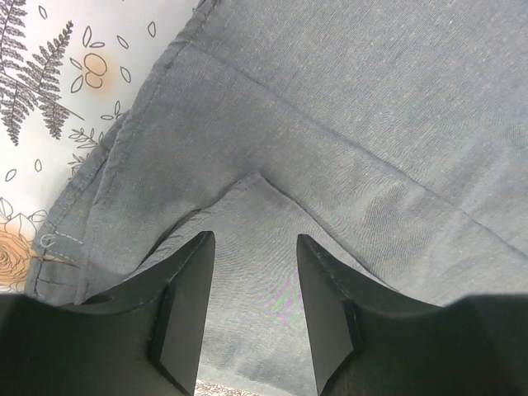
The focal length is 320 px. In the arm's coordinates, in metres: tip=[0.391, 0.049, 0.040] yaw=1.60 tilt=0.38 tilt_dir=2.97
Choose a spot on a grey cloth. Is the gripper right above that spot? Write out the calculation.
Grey cloth: pixel (378, 111)
Spot straight below the gripper: (252, 220)
Error right in the picture ≈ 0.057 m
Error up in the picture ≈ 0.053 m
Picture right, in the arm's axes = (cos(yaw), sin(yaw)) = (cos(1.60), sin(1.60)) = (-0.029, 1.000)
Picture up, in the arm's axes = (-sin(yaw), cos(yaw)) = (-1.000, -0.029)
Move = error right · picture right + error up · picture up = 0.057 · (-0.029, 1.000) + 0.053 · (-1.000, -0.029) = (-0.055, 0.055) m
Goal = tip + move = (0.391, 0.049) + (-0.055, 0.055) = (0.336, 0.104) m
Length of the move = √((-0.055)² + 0.055²) = 0.078 m
Lined up (within 0.02 m)? 0.078 ≥ 0.02, so no
